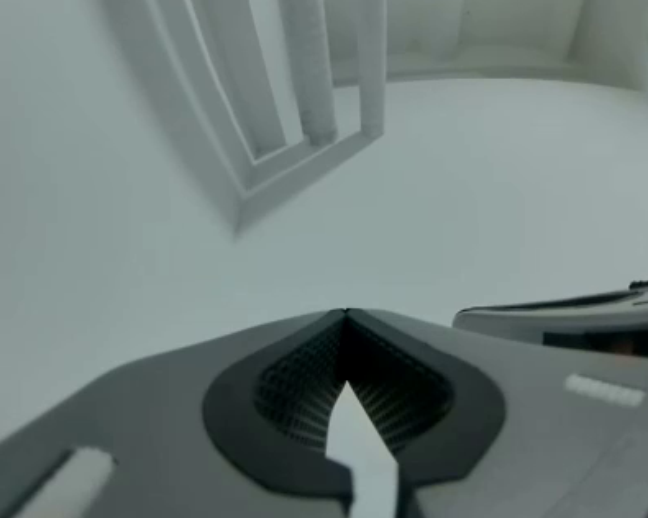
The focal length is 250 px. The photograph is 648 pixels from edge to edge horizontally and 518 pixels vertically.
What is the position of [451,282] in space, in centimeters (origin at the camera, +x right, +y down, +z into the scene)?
(30.1, 6.8, 55.7)

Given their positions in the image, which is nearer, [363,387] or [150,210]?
[363,387]

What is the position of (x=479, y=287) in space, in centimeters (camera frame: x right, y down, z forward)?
(36.5, 8.4, 53.5)

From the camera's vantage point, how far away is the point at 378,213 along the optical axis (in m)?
0.682

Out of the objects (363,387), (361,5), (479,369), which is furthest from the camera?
(361,5)

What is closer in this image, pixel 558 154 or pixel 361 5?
pixel 361 5

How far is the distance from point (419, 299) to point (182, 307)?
506 mm

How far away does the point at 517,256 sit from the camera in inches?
21.35

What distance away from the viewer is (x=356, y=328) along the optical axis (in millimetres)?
107

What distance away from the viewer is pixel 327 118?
795 mm

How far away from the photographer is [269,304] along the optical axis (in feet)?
2.034

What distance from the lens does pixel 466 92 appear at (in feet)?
2.952

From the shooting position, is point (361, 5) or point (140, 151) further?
point (361, 5)

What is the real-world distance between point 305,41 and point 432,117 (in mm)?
600

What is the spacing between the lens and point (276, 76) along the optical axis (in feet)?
2.179

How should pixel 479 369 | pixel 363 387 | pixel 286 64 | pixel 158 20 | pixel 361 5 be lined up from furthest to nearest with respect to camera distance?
pixel 286 64 → pixel 361 5 → pixel 158 20 → pixel 363 387 → pixel 479 369

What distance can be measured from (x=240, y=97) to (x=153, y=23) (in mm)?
420

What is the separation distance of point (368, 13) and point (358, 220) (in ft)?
2.009

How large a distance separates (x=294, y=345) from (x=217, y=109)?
76.2 centimetres

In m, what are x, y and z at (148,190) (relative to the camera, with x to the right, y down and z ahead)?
(-0.325, -0.107, 0.399)

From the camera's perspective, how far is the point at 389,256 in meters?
0.619

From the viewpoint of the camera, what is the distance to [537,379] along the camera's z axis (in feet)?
0.172

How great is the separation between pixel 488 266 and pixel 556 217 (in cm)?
31.5
